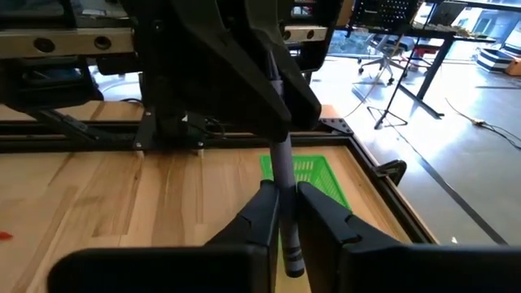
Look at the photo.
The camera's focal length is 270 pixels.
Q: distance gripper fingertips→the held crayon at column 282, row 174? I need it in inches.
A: 0.4
